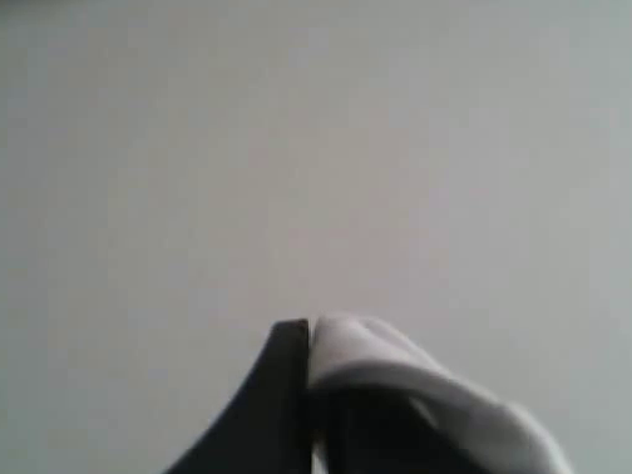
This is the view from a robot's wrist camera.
From where the camera sits, does the spot at <304, 409> lie nearer than the spot at <425, 201>? (yes/no)
Yes
From where the camera sits, does the spot at <90, 248> lie nearer than the spot at <236, 408>? (yes/no)
No
depth of the spot at <48, 398>
(Unit: cm) Just the number.
41.9
Find the distance between the spot at <85, 117> and the camera. (Unit: cm) Just the number.
46.8
